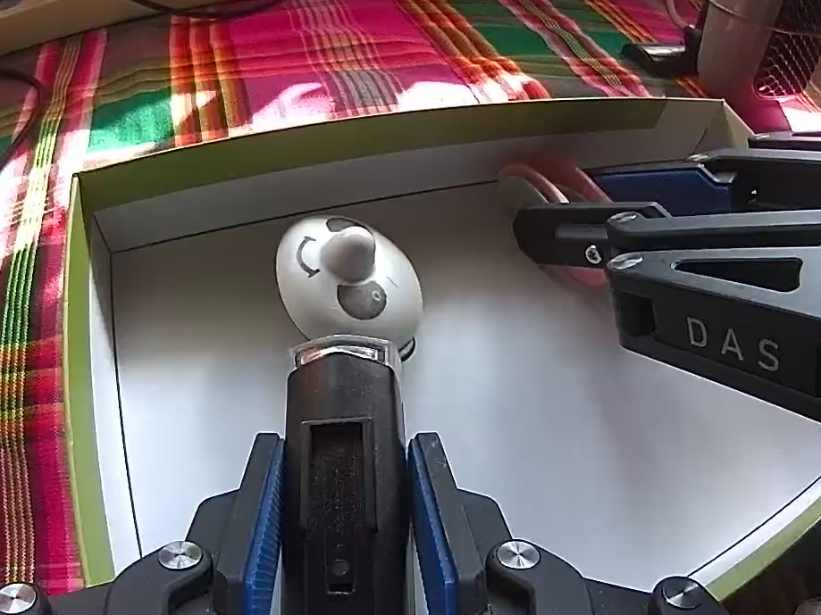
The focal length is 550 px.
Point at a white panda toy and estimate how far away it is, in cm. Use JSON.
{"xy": [342, 278], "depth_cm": 13.4}
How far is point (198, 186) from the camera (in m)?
0.150
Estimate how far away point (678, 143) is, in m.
0.191
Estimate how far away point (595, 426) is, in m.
0.138
